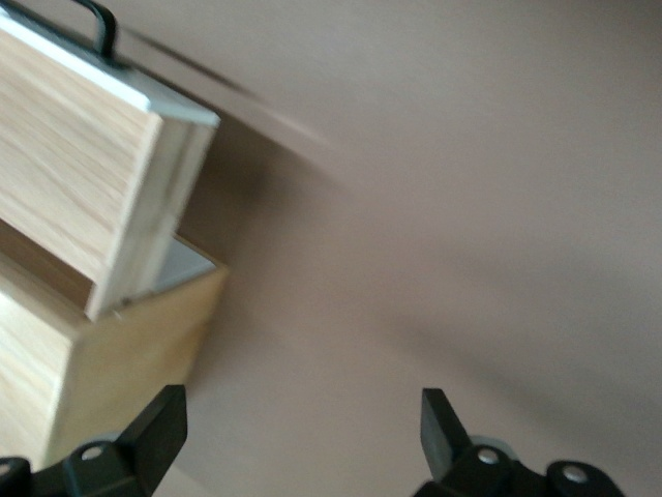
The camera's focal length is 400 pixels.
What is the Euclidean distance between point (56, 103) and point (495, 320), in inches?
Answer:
16.6
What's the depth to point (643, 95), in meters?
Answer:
0.314
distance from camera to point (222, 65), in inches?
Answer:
16.5
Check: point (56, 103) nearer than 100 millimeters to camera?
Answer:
No.
